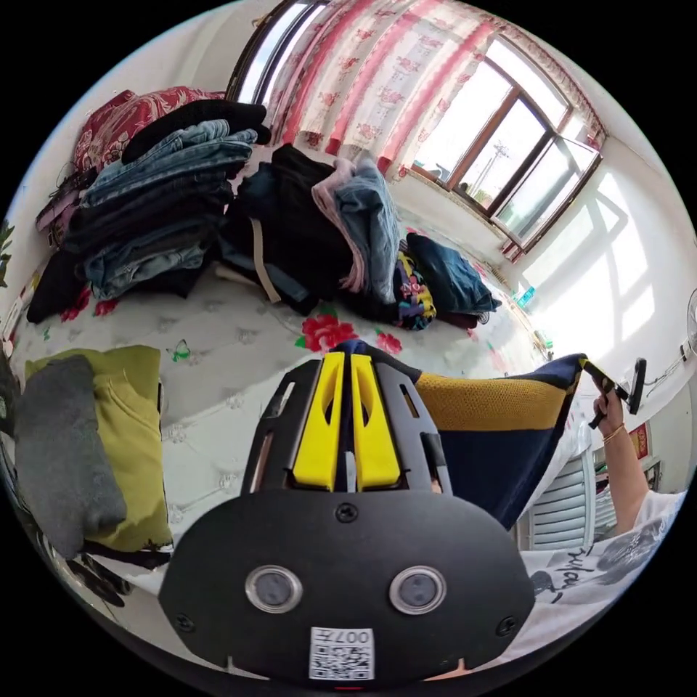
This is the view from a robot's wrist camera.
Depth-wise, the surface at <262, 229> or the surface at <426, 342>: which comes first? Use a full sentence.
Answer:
Looking at the surface at <262, 229> and the surface at <426, 342>, the camera sits closer to the surface at <262, 229>.
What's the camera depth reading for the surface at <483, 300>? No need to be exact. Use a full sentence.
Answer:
The surface at <483, 300> appears at a camera distance of 631 mm.
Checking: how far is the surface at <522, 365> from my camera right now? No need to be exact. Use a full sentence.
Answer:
Along the camera's viewing axis, the surface at <522, 365> is 928 mm out.
